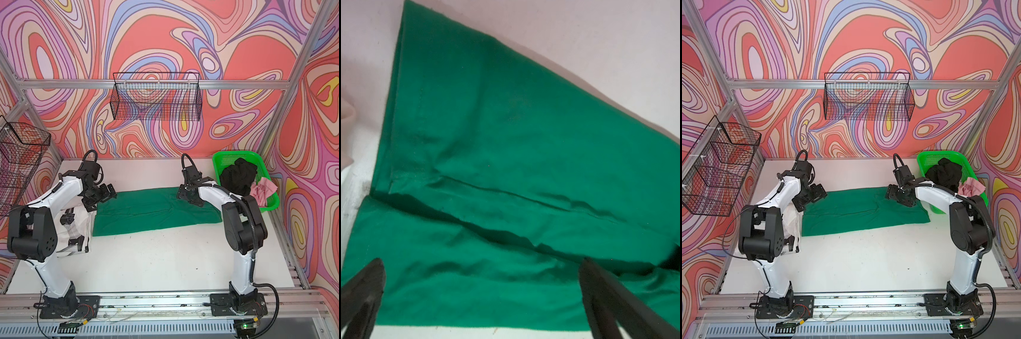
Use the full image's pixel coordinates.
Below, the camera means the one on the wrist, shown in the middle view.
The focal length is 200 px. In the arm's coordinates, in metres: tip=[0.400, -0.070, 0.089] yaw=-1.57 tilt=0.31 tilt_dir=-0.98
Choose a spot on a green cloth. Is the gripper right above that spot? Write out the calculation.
Green cloth: at (503, 155)
Going straight down, the gripper lands at: (455, 197)
Error right in the picture ≈ 0.040 m
Error up in the picture ≈ 0.032 m
Picture right, in the arm's axes = (cos(yaw), sin(yaw)) = (cos(-1.57), sin(-1.57)) = (0.001, -1.000)
Picture up, in the arm's axes = (-sin(yaw), cos(yaw)) = (1.000, 0.001)
Move = error right × picture right + error up × picture up = 0.040 × (0.001, -1.000) + 0.032 × (1.000, 0.001) = (0.032, -0.040) m
Goal = tip + move = (0.400, -0.070) + (0.032, -0.040) = (0.432, -0.110) m
Distance to move = √(0.032² + (-0.040)²) = 0.051 m
Lined up (within 0.02 m)? 0.051 ≥ 0.02, so no
